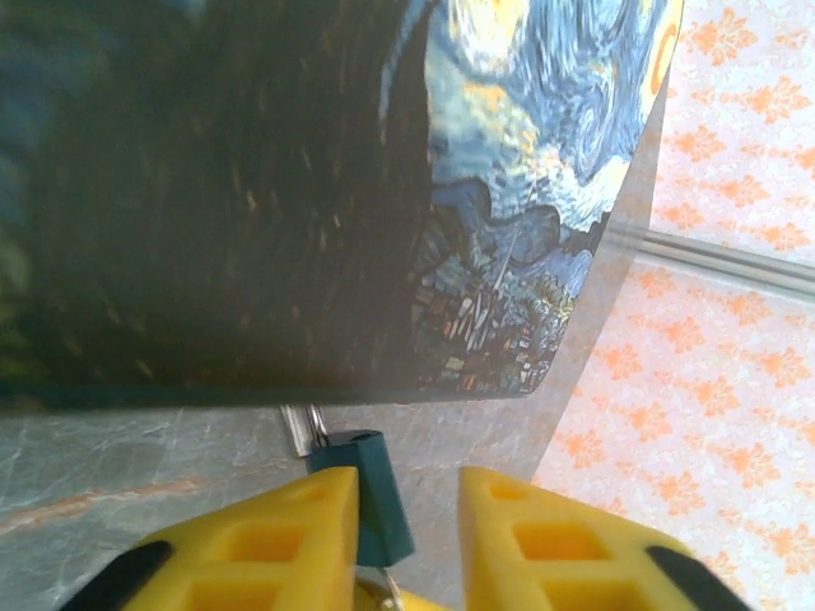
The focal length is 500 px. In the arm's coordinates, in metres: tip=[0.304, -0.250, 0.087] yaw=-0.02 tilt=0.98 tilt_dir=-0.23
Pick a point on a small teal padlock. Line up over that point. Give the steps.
Small teal padlock: at (369, 490)
Where the gripper would land: (361, 464)
Error right in the image ≈ -0.001 m
Error up in the image ≈ -0.004 m
Image right, in the arm's axes = (cos(yaw), sin(yaw)) = (cos(-0.02), sin(-0.02)) = (1.000, -0.020)
Image up, in the arm's axes = (-sin(yaw), cos(yaw)) = (0.020, 1.000)
Move = error right · image right + error up · image up = -0.001 · (1.000, -0.020) + (-0.004) · (0.020, 1.000) = (-0.001, -0.004) m
New position = tip + move = (0.304, -0.250) + (-0.001, -0.004) = (0.303, -0.254) m
Length of the move = √((-0.001)² + (-0.004)²) = 0.004 m
Already lined up (within 0.02 m)? 0.004 < 0.02, so yes
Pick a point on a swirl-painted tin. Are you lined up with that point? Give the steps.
Swirl-painted tin: at (510, 166)
Where the gripper would land: (361, 464)
Error right in the image ≈ 0.036 m
Error up in the image ≈ 0.051 m
Image right, in the arm's axes = (cos(yaw), sin(yaw)) = (cos(-0.02), sin(-0.02)) = (1.000, -0.020)
Image up, in the arm's axes = (-sin(yaw), cos(yaw)) = (0.020, 1.000)
Move = error right · image right + error up · image up = 0.036 · (1.000, -0.020) + 0.051 · (0.020, 1.000) = (0.037, 0.050) m
New position = tip + move = (0.304, -0.250) + (0.037, 0.050) = (0.341, -0.200) m
Length of the move = √(0.037² + 0.050²) = 0.062 m
Lined up (within 0.02 m)? 0.062 ≥ 0.02, so no
